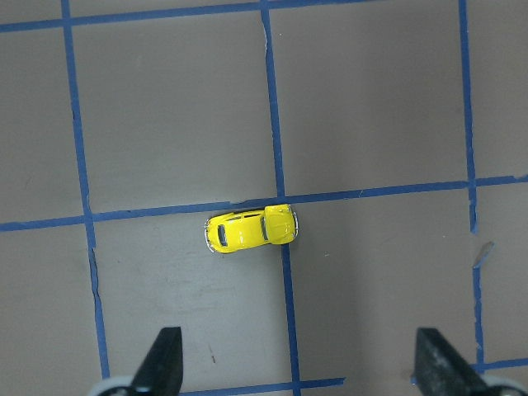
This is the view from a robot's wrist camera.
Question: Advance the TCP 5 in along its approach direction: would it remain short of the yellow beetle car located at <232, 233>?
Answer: yes

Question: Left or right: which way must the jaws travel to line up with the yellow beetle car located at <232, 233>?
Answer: I'd say left.

